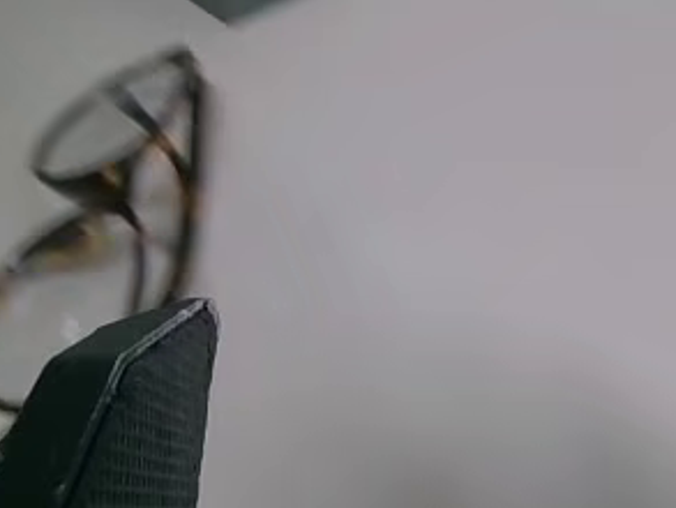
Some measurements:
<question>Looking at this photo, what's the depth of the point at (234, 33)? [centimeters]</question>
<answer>About 30.5 centimeters from the camera.</answer>
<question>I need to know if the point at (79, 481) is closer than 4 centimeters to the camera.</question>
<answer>no</answer>
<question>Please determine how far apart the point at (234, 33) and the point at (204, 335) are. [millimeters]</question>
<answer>Somewhere around 223 millimeters.</answer>
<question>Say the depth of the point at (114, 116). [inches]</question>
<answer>Its depth is about 10.5 inches.</answer>
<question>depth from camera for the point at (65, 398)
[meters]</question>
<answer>It's 0.073 meters away.</answer>
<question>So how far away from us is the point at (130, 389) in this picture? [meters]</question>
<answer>It's about 0.076 meters away.</answer>
